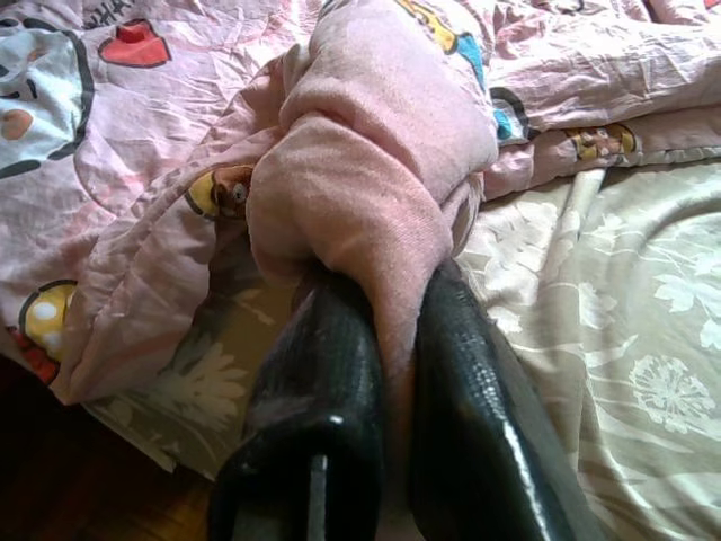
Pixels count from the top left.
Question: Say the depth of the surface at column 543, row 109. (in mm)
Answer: 422 mm

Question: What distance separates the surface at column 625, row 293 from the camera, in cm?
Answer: 37.4 cm

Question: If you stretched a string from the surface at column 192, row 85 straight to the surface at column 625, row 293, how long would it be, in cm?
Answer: 44.2 cm

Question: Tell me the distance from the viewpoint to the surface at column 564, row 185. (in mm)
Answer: 423 mm

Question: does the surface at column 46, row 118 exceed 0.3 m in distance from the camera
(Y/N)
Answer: Y

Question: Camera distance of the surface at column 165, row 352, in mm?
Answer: 312 mm

